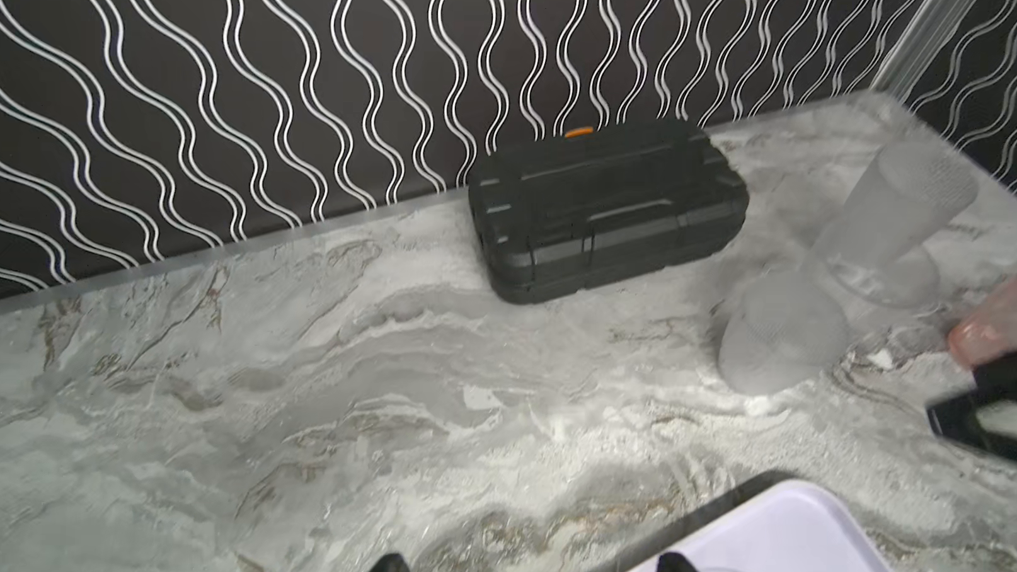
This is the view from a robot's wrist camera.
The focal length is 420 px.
The horizontal direction the lilac tray seen at (790, 538) must move in the image to reach the black case seen at (597, 207) is left.
Sliding the black case seen at (597, 207) over to the lilac tray seen at (790, 538) would move it in the image in this vertical direction: down.
